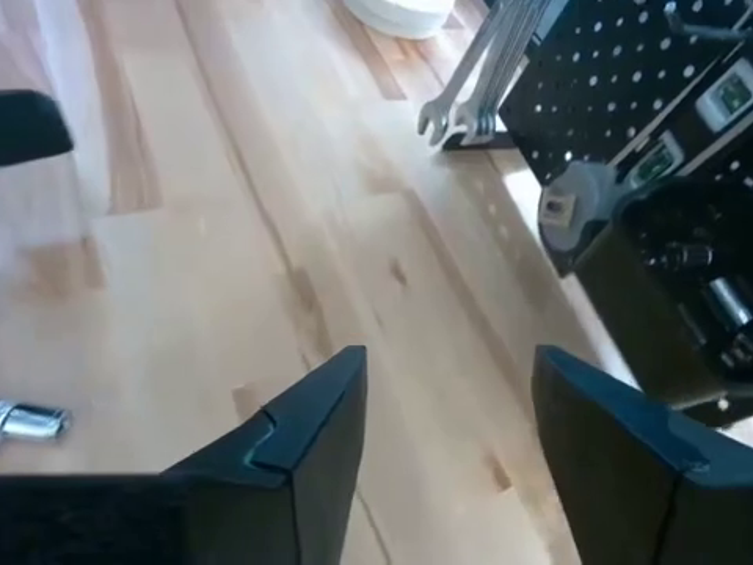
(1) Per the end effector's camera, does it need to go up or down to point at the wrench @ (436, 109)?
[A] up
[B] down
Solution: [A] up
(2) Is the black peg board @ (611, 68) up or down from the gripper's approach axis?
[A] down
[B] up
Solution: [B] up
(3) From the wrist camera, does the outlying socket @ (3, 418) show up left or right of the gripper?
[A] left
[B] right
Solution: [A] left
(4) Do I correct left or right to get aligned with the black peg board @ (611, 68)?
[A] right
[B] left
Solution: [A] right
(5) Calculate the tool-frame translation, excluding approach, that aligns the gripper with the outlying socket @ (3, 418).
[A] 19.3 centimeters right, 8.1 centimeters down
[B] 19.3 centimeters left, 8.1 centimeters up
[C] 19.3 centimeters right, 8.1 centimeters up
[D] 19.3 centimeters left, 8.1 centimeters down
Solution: [D] 19.3 centimeters left, 8.1 centimeters down
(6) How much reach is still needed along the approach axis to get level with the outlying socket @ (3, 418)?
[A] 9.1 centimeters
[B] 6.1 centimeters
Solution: [A] 9.1 centimeters
